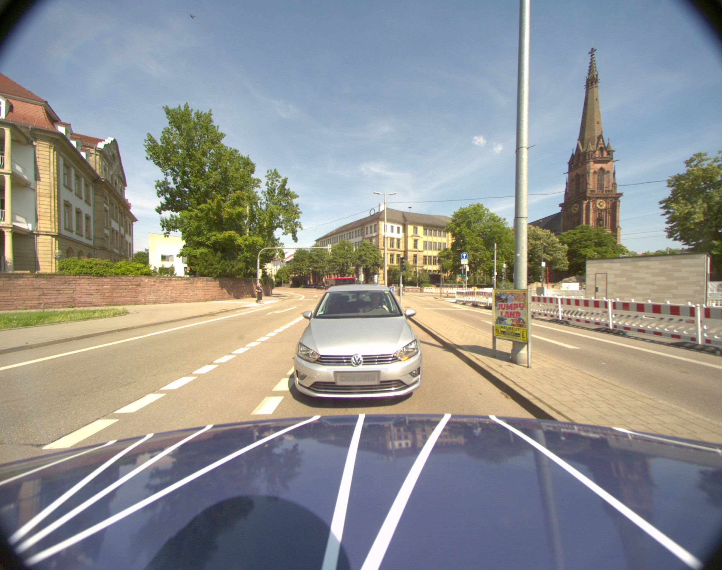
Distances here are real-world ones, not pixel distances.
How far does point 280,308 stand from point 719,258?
55587 mm

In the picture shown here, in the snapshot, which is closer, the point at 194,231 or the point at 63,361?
the point at 63,361

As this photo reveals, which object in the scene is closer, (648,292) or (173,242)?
(648,292)

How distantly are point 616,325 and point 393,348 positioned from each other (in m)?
12.0

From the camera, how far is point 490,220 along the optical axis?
5556 cm

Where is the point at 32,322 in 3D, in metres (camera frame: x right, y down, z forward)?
(-13.05, 1.39, 10.02)

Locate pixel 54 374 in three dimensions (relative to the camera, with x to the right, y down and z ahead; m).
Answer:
(-6.31, 1.77, 5.19)

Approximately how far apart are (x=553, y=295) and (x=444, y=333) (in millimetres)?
16429

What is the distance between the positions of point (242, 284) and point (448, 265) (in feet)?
169

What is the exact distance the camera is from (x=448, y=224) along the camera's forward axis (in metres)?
64.4

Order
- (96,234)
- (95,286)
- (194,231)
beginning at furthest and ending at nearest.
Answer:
(96,234), (194,231), (95,286)

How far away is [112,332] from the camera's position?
9.31 metres

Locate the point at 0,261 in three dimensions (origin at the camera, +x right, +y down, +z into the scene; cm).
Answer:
(-3163, -228, 2217)

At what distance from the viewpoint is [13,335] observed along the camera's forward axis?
333 inches

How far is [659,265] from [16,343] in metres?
23.9

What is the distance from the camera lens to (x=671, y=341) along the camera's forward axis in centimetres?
672

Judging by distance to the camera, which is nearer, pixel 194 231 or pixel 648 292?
pixel 648 292

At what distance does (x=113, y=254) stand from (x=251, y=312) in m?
36.2

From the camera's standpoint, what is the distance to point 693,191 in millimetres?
35820

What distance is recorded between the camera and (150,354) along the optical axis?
21.8 feet

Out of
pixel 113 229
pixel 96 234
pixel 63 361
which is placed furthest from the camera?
pixel 113 229

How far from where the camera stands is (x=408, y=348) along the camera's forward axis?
339cm

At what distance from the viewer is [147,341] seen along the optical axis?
833cm
